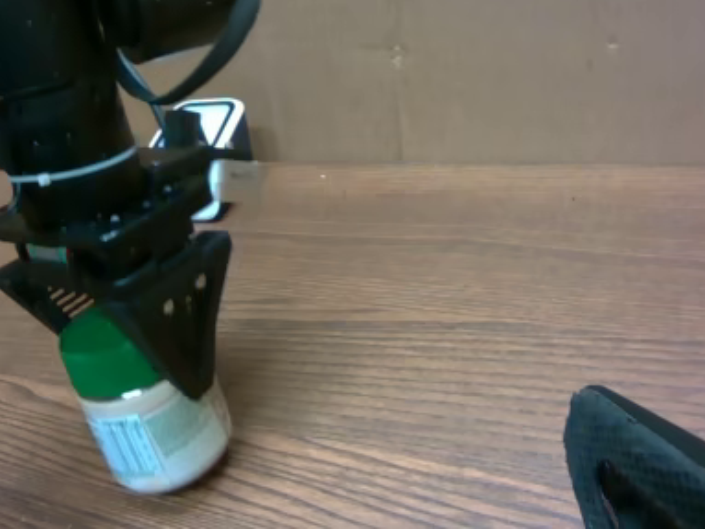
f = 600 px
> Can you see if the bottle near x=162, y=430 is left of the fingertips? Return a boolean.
true
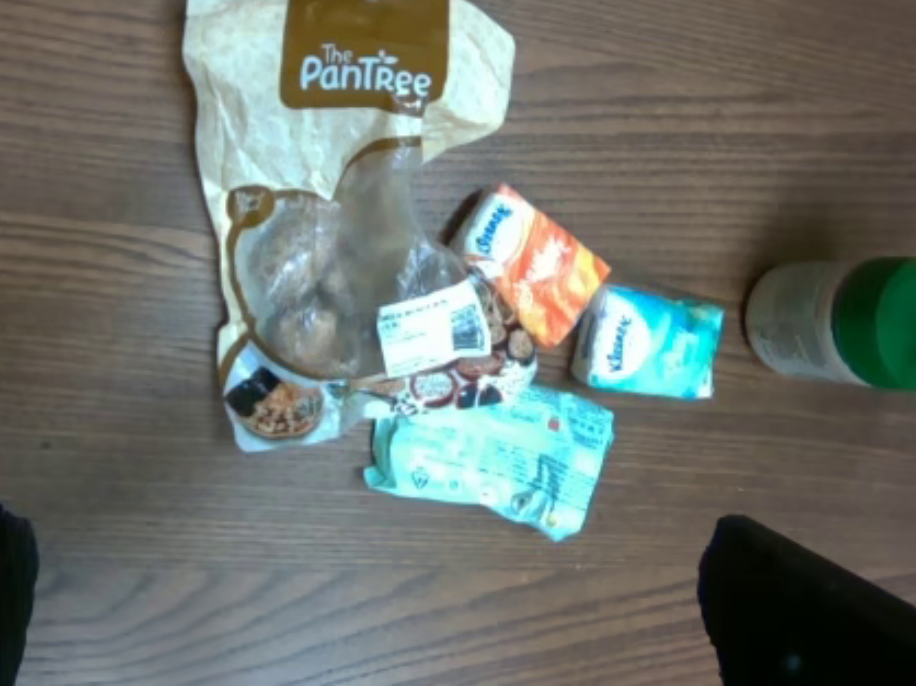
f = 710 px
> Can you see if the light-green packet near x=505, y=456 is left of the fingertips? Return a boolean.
false
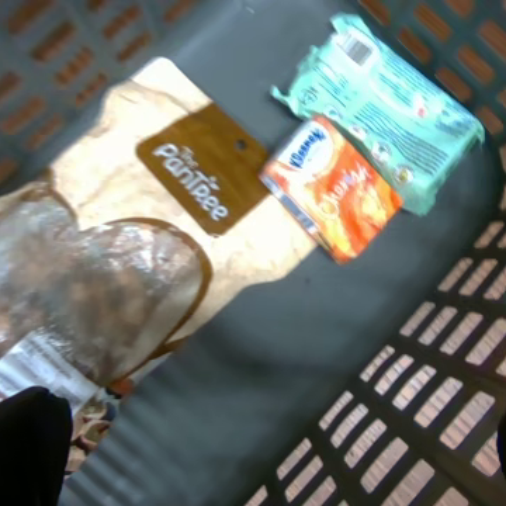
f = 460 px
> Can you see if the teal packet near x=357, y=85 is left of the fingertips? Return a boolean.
false
